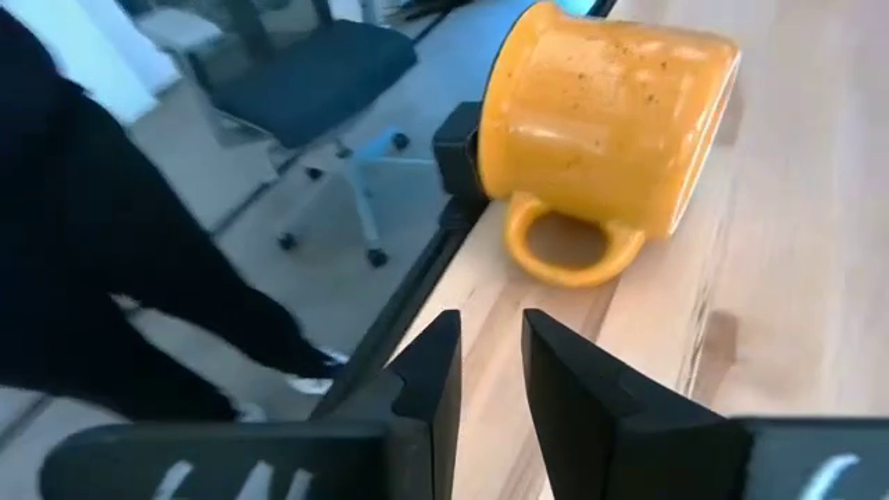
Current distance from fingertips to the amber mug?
My estimate: 138 millimetres.
